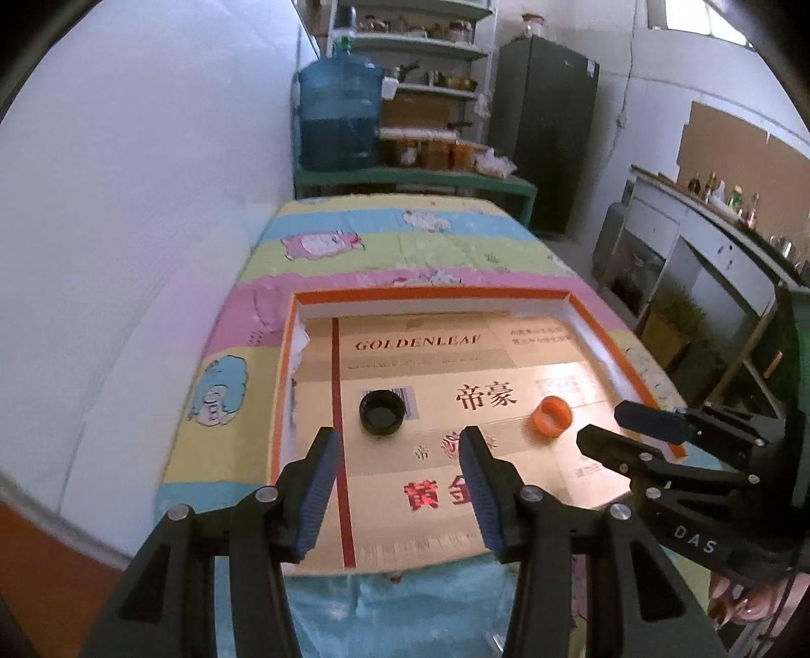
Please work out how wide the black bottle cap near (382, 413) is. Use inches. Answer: 1.2in.
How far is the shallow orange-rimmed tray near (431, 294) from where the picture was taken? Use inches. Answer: 11.5in.
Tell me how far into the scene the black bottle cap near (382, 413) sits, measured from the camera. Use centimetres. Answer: 20.6cm.
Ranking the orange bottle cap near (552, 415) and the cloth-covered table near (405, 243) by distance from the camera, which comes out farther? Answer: The cloth-covered table.
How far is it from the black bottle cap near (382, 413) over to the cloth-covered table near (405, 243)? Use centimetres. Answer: 30.4cm.
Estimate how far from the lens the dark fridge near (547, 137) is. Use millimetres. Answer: 1479mm.
